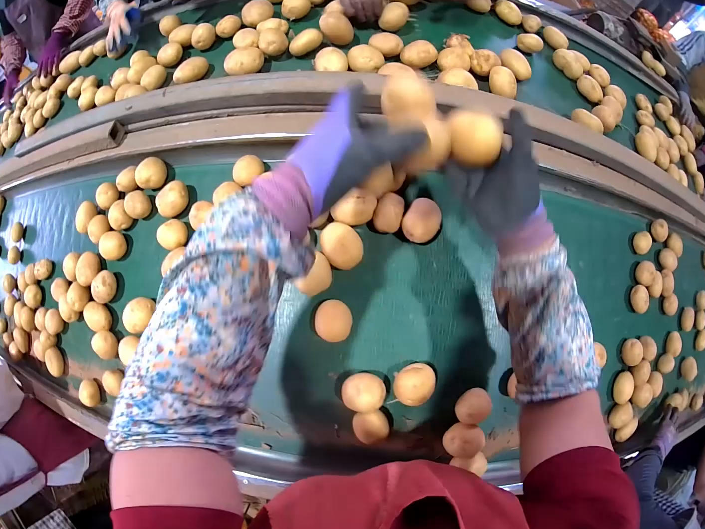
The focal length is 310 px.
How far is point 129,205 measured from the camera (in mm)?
415

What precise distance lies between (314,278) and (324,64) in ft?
1.182

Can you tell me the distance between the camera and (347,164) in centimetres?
20.8

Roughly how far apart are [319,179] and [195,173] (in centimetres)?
37.2

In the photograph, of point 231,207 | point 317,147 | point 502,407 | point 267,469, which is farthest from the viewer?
point 502,407

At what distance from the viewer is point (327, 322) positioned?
1.306 ft

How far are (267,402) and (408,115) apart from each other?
16.73 inches

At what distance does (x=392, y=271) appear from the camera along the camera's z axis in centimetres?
44.1

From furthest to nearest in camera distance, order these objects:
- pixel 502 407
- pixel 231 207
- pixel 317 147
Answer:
pixel 502 407
pixel 317 147
pixel 231 207

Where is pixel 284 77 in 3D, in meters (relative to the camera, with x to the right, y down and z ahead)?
(-0.094, -0.277, 0.383)

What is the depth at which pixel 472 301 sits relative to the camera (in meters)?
0.430

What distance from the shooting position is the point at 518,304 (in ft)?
0.913

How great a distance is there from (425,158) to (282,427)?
0.415 m

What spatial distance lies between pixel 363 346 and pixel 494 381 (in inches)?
8.56

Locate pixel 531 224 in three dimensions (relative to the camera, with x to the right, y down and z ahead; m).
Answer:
(0.174, -0.041, 0.260)

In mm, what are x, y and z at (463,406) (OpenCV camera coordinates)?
(162, 198, 382)

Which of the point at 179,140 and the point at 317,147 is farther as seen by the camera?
the point at 179,140

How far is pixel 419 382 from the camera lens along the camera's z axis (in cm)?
37.6

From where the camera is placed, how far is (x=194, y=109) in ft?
1.337

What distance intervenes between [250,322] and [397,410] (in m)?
0.307

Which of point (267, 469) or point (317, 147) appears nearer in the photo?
point (317, 147)

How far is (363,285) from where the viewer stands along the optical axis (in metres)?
0.441
